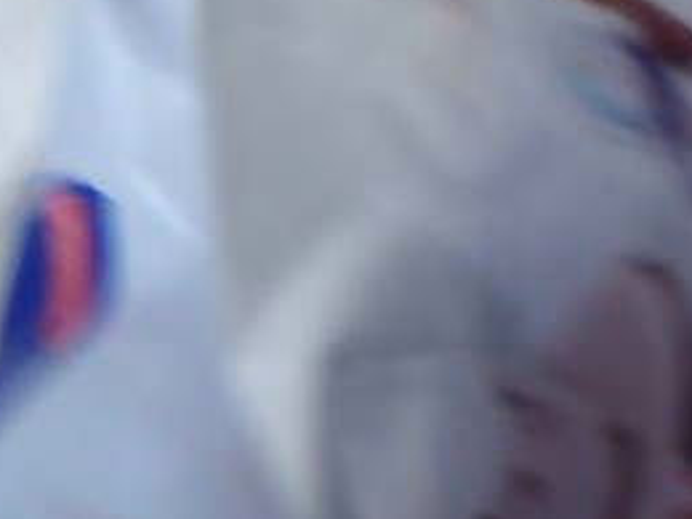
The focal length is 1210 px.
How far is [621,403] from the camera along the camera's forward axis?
0.345 feet

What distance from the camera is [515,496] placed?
0.103 m

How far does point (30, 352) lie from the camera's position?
136mm

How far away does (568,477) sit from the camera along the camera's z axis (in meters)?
0.103

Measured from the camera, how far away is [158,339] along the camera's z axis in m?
0.127

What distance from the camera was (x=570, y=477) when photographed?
103mm

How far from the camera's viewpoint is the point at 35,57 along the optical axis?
21.0 centimetres
